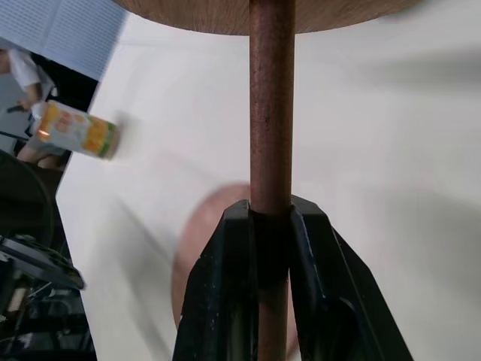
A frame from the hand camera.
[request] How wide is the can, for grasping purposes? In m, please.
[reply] About 0.064 m
